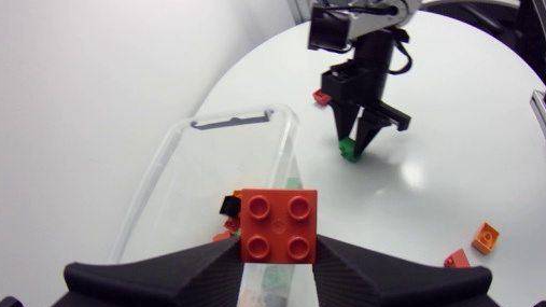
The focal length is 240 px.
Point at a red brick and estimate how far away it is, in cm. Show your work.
Position in the image: (279, 225)
Endpoints: (240, 226), (315, 226)
Span in the image = 315 − 240 = 75 px
Physical span ≈ 3.1 cm
Depth = focal length × physical span / span in the image = 240 × 3.1 / 75 = 9.9 cm
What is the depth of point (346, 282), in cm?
6.2
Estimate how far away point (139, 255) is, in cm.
25.6
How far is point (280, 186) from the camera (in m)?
0.205
